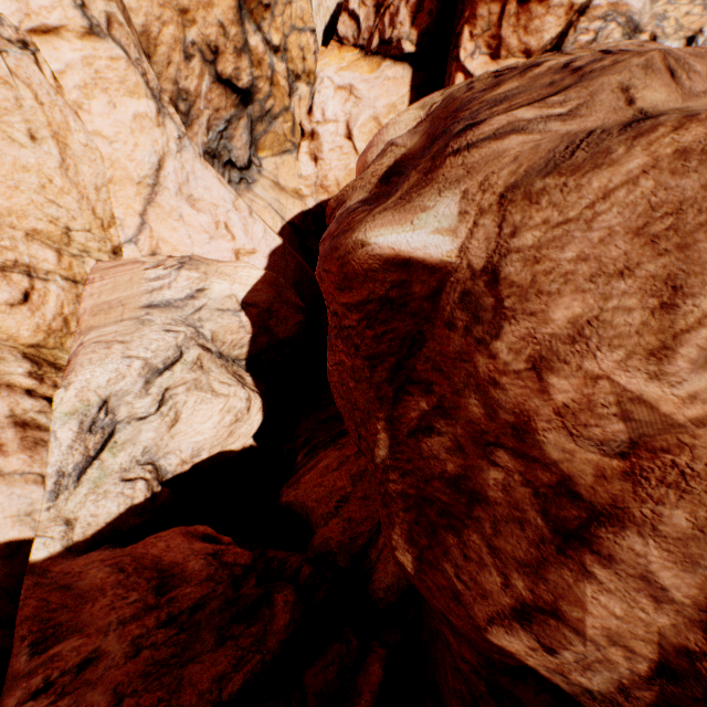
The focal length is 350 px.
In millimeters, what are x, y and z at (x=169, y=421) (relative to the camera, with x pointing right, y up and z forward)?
(-5707, -2108, 10969)

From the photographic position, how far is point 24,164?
10906 mm

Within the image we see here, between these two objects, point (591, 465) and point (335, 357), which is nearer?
point (591, 465)

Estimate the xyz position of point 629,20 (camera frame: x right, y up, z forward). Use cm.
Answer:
(1240, 1498, 1590)

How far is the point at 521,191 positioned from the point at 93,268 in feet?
43.6

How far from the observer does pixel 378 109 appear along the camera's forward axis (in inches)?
925

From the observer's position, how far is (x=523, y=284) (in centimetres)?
394

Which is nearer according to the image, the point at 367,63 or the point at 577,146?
the point at 577,146

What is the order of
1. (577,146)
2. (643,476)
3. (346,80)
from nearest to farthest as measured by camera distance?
(643,476), (577,146), (346,80)

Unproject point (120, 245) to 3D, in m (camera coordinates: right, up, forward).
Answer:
(-9.25, 4.28, 14.05)

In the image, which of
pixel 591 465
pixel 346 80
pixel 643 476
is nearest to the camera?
pixel 643 476

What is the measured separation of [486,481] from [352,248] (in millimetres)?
3954

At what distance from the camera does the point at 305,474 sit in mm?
14211

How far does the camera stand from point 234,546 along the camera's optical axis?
9523 millimetres

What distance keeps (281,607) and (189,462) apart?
18.6 feet

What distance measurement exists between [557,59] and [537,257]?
23.2ft

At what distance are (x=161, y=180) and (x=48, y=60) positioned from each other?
15.4 feet

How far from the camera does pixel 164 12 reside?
595 inches

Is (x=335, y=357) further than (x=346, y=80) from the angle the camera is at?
No

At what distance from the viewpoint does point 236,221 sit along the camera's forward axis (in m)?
16.5

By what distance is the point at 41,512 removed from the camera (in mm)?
8094

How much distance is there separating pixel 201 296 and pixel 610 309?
1131cm

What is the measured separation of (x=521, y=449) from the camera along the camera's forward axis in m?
4.13
